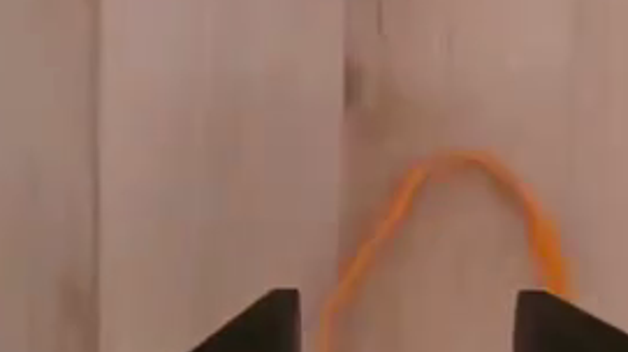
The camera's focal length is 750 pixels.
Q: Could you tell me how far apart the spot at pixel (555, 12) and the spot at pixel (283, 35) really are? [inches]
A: 2.1 in.
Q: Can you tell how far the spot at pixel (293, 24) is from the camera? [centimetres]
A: 14.2 cm.
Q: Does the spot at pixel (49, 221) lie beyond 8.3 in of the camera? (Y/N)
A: N.
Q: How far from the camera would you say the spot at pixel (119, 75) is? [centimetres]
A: 13.9 cm.
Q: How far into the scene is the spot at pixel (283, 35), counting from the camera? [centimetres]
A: 14.2 cm.
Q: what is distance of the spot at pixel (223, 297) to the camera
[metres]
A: 0.143 m.
